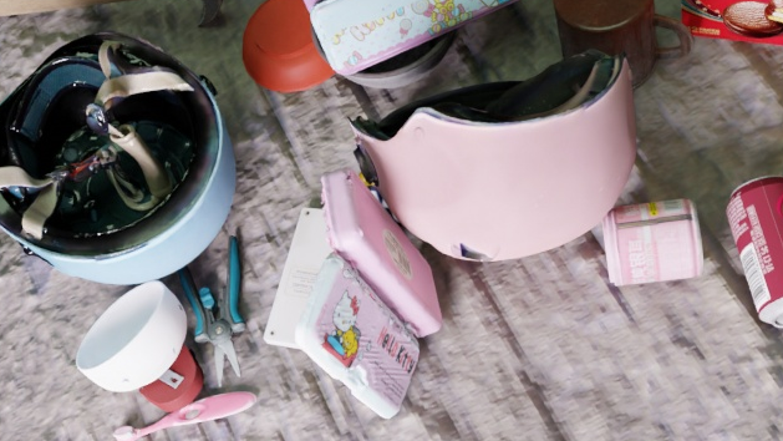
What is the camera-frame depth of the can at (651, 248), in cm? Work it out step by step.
Edge pixels: (601, 244), (700, 231)
Actual size across the line of sight ≈ 8.4 cm
Size in pixels = √((700 − 601)² + (244 − 231)²) = 100 px
Focal length ≈ 1140 px
Distance = focal length × actual size ÷ size in pixels = 1140 × 8.4 ÷ 100 = 95.8 cm
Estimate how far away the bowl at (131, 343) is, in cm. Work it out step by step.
Edge pixels: (93, 383), (178, 298)
Actual size across the line of sight ≈ 10.7 cm
Size in pixels = √((178 − 93)² + (383 − 298)²) = 120 px
Distance = focal length × actual size ÷ size in pixels = 1140 × 10.7 ÷ 120 = 101.7 cm
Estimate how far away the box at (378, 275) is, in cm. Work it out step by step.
Edge pixels: (334, 173), (391, 417)
Actual size across the line of sight ≈ 20.2 cm
Size in pixels = √((391 − 334)² + (417 − 173)²) = 251 px
Distance = focal length × actual size ÷ size in pixels = 1140 × 20.2 ÷ 251 = 91.7 cm
